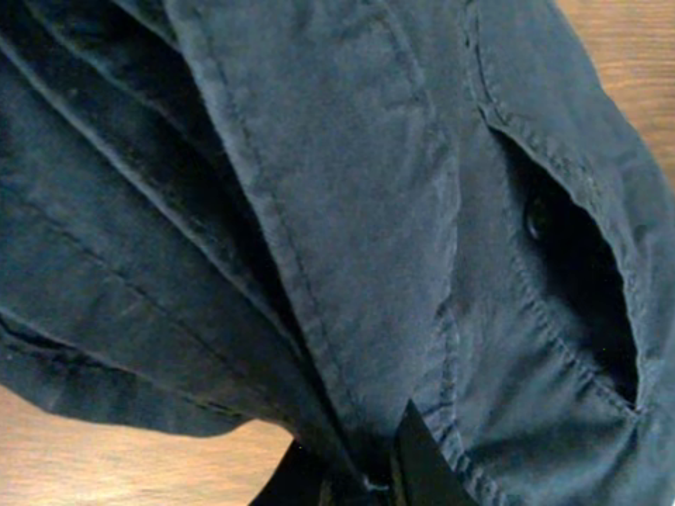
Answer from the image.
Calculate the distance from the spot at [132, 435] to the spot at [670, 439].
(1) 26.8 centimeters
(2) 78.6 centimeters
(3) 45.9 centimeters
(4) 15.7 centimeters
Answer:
1
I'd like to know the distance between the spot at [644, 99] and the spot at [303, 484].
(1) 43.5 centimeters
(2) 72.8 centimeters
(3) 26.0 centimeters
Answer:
3
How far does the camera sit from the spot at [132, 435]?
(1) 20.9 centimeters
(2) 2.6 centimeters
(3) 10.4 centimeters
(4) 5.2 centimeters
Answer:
1
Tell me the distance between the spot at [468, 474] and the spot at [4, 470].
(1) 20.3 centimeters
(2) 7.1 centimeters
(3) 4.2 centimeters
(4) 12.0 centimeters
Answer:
1
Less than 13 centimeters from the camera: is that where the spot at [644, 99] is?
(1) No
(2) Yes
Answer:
1
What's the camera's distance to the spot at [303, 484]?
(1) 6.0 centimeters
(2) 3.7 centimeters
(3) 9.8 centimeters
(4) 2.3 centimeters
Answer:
1
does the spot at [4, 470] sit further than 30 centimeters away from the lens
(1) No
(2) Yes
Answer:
1
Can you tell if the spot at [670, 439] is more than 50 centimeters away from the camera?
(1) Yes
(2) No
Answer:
2
